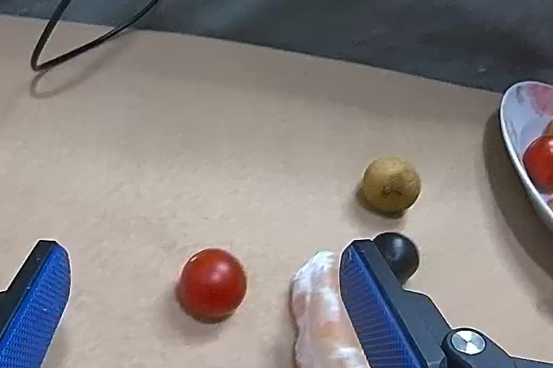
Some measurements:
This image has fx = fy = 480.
[request] If someone blew on the floral white plate at (527, 105) from the side facing the middle of the photo, which way would it drift in the image, right or left?
[reply] right
[request] Hooking the floral white plate at (527, 105) and towing it leftward across the picture would take it which way, away from the centre or toward the centre?
[reply] toward the centre
